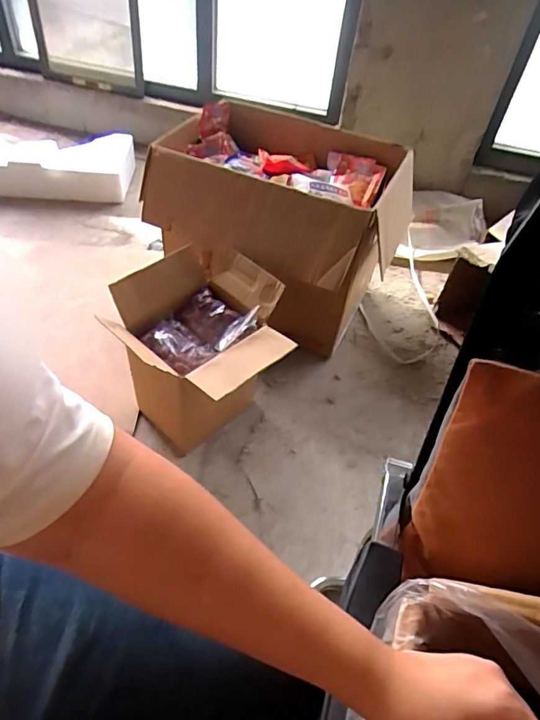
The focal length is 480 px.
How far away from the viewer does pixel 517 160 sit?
77.30 inches

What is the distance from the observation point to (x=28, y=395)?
27.8 centimetres

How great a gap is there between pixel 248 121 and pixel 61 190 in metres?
0.915

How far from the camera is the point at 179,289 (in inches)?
47.32

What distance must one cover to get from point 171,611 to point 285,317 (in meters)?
1.157

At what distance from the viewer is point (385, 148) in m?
1.374

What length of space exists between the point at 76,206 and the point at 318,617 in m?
2.047

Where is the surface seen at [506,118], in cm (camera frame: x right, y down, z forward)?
(97.4, -99.5, 199.4)

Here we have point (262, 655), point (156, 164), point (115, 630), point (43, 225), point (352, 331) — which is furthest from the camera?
point (43, 225)

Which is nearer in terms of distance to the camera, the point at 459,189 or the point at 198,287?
the point at 198,287

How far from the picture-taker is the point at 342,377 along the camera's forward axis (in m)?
1.482

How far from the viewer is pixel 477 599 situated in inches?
14.57

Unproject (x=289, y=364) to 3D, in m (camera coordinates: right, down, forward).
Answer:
(0.060, 0.012, 1.495)

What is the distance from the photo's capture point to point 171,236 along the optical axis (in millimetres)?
1321

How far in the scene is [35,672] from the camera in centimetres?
39.4

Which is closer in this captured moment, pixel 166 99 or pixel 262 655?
pixel 262 655

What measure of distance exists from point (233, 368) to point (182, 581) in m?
0.720

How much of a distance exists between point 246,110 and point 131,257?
0.685 meters

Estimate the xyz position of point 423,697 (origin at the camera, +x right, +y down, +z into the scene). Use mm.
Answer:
(95, 209, 300)

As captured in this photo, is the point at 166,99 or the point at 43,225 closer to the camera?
the point at 43,225

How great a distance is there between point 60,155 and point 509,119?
195.1cm

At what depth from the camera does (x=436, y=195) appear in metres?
2.029

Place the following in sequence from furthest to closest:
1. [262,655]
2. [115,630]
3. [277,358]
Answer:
1. [277,358]
2. [115,630]
3. [262,655]
